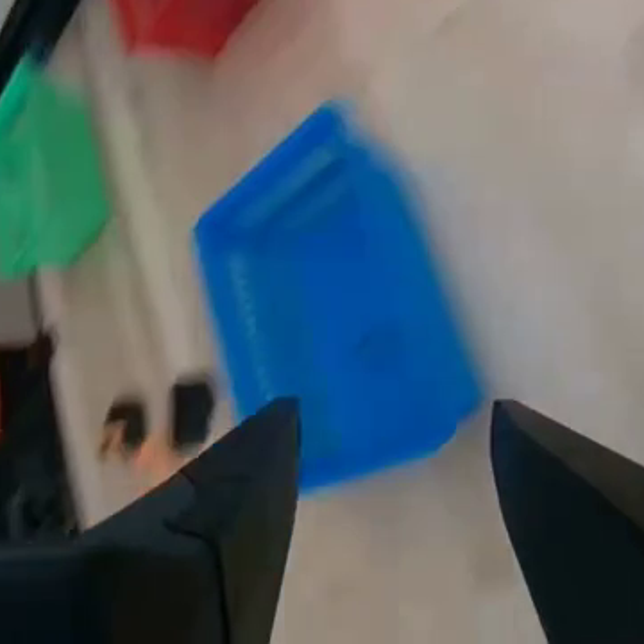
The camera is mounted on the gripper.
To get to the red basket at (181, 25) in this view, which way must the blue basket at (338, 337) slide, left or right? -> left
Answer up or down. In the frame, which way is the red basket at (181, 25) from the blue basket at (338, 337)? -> up
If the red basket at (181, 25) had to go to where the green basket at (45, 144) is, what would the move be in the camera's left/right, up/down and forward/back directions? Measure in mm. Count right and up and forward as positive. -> -136, -40, 102
